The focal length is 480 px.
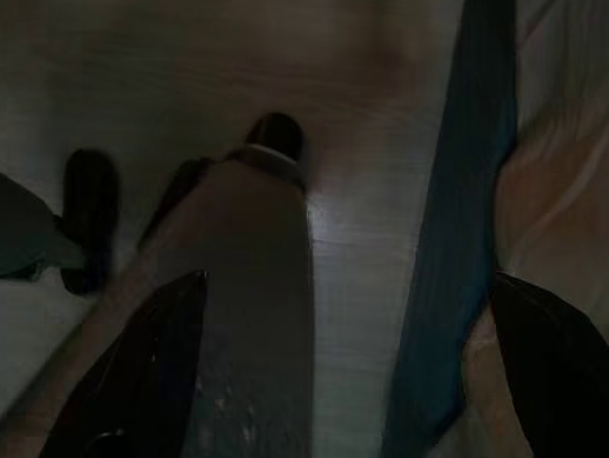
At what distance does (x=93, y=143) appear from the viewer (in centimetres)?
56.0

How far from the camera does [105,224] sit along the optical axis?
555 millimetres

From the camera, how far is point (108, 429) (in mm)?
70

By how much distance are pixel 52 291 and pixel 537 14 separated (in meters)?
0.614

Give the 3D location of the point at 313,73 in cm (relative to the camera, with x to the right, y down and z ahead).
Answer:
(1.0, -17.9, 54.9)

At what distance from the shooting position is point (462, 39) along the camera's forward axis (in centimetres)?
50.8

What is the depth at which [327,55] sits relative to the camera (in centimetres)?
54.5

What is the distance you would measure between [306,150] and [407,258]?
0.179m

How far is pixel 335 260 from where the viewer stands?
58.8 centimetres

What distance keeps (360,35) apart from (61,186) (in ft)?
1.281

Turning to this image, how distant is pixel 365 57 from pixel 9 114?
41.8cm

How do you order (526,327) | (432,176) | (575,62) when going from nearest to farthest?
(526,327)
(575,62)
(432,176)

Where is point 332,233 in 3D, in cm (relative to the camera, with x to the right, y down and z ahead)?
(3.4, 0.6, 57.9)

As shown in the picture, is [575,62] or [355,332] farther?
[355,332]

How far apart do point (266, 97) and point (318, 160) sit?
0.310ft

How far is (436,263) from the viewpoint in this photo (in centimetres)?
55.4

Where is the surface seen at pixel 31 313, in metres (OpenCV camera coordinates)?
(-0.341, 0.106, 0.598)

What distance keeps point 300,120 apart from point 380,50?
0.121 metres

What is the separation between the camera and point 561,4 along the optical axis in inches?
16.00

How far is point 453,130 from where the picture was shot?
521 mm

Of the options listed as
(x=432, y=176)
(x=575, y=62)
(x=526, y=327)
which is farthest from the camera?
(x=432, y=176)

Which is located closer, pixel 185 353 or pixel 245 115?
pixel 185 353

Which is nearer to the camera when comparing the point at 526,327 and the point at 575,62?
the point at 526,327
